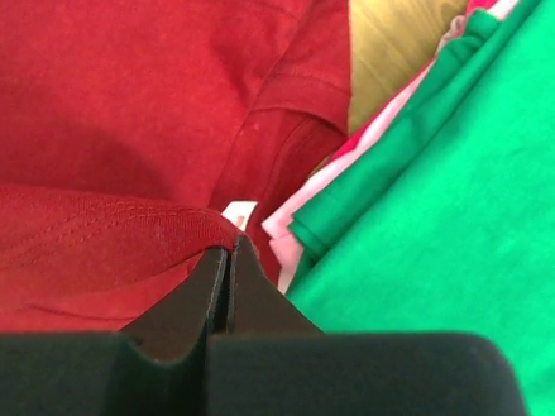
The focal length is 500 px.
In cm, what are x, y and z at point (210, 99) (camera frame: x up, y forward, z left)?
(5.6, 25.3, 3.5)

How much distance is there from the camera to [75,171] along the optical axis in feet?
0.77

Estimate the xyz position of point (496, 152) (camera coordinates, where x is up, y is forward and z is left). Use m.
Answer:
(0.026, 0.231, -0.100)

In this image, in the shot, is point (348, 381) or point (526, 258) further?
point (526, 258)

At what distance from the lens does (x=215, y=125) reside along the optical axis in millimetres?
258

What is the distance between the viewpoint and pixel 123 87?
0.766 ft

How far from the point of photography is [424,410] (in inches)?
1.26

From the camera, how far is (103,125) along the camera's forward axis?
0.23m

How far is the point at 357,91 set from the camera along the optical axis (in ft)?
0.97

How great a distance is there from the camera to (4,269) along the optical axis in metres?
0.17

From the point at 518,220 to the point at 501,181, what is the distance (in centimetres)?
2.1

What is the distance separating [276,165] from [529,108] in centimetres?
12.7

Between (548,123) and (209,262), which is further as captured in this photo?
(548,123)

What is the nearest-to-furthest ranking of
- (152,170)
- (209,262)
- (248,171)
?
(209,262), (152,170), (248,171)

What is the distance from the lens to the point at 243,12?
23.3cm

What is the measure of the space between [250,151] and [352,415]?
0.804 feet

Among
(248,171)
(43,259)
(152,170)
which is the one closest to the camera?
(43,259)

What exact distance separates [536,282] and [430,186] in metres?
0.07

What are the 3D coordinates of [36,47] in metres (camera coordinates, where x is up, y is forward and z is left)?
(0.073, 0.215, 0.110)

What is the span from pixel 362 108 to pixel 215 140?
0.10 m

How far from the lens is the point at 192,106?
0.25m

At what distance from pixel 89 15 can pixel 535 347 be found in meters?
0.26

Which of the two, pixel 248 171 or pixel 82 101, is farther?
pixel 248 171
